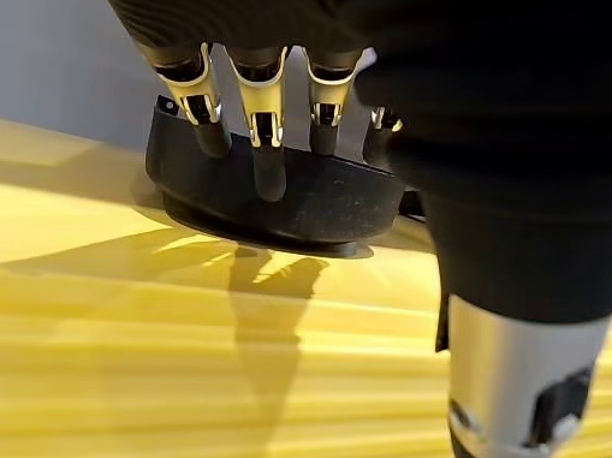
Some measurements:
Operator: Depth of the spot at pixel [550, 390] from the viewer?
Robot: It's roughly 0.066 metres from the lens.
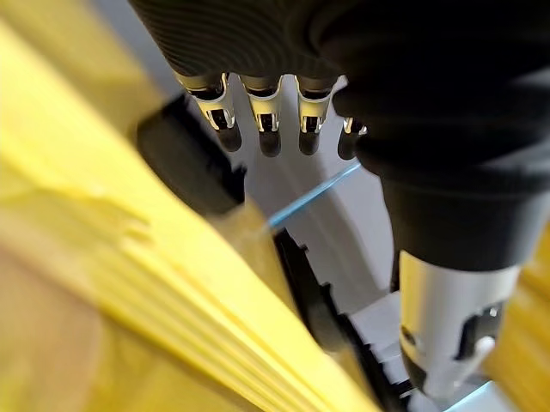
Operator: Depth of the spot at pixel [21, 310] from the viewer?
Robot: It's roughly 0.124 metres from the lens.
